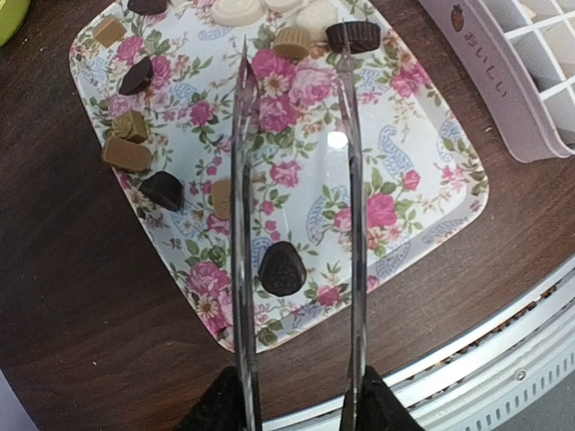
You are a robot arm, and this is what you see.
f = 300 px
Query: Ignoring the half of the frame that the part of the pale pink partitioned box at x=508, y=49 is missing from, which half remains to look at, left or right?
Result: right
Query: Which way should I slide the crop box to centre the rectangular floral-print tray at x=426, y=180, right or left?
Result: right
